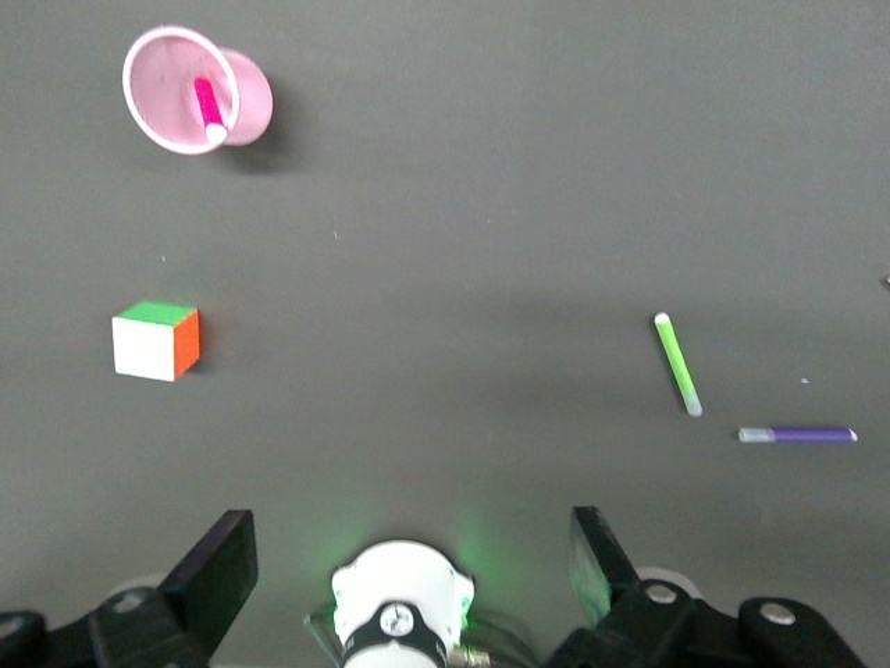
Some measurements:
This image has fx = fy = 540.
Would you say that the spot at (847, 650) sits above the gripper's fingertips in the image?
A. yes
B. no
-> B
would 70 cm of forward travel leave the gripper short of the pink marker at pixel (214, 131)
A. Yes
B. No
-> B
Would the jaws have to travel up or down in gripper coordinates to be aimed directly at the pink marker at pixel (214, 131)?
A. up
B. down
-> A
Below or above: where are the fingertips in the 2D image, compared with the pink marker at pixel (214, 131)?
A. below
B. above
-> A
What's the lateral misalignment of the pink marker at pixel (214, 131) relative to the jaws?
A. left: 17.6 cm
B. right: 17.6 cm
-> A
